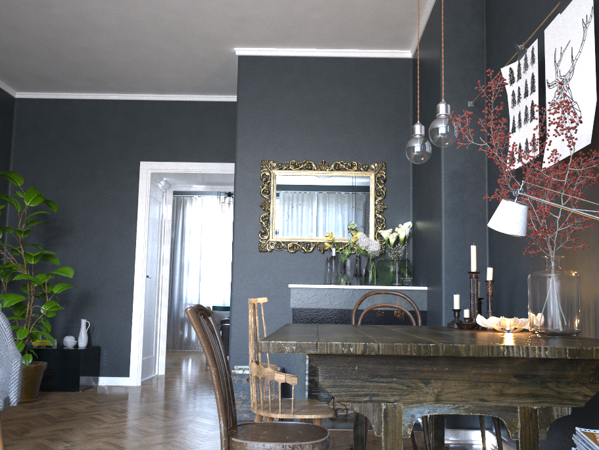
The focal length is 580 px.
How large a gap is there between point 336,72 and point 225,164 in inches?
64.8

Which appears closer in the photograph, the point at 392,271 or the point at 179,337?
the point at 392,271

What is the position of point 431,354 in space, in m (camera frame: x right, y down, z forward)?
(0.34, 0.33, 1.49)

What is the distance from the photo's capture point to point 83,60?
540 cm

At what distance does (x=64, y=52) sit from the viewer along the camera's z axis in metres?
5.25

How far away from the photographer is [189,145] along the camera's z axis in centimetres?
615

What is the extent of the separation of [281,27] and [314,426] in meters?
3.49

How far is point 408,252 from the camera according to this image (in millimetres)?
4801

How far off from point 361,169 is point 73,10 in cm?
253

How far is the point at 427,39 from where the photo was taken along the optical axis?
4.36 m

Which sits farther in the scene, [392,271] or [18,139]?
[18,139]

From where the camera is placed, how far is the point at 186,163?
20.0 ft

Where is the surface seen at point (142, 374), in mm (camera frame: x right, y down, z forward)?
(-1658, 1573, 6144)

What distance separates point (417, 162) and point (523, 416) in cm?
117

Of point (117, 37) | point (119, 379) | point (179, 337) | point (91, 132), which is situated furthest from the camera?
point (179, 337)

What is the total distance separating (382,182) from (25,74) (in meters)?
3.64

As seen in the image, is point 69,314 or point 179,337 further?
point 179,337

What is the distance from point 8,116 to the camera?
614cm

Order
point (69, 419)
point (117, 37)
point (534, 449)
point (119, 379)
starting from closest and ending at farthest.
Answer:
point (534, 449) < point (69, 419) < point (117, 37) < point (119, 379)

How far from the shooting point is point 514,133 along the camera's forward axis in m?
2.98

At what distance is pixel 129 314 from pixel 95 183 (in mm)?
1400

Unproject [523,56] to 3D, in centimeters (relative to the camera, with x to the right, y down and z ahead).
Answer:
(111, -83, 288)

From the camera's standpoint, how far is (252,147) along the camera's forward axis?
16.3ft
